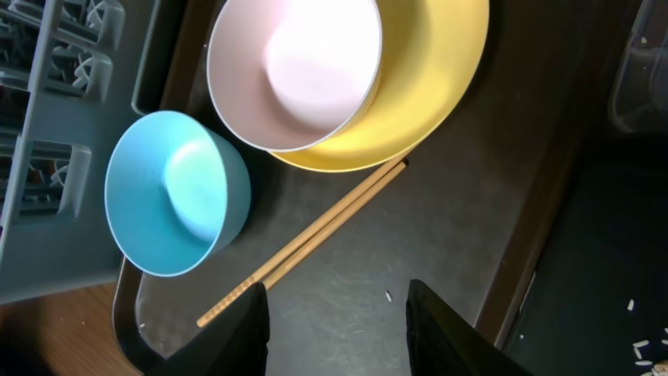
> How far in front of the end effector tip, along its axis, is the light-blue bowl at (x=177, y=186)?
197 millimetres.
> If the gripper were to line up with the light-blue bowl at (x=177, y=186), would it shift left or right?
Left.
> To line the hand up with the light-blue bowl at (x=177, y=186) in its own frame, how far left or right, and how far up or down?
Left by 135 millimetres, down by 52 millimetres.
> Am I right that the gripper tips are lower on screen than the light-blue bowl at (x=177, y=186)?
Yes.
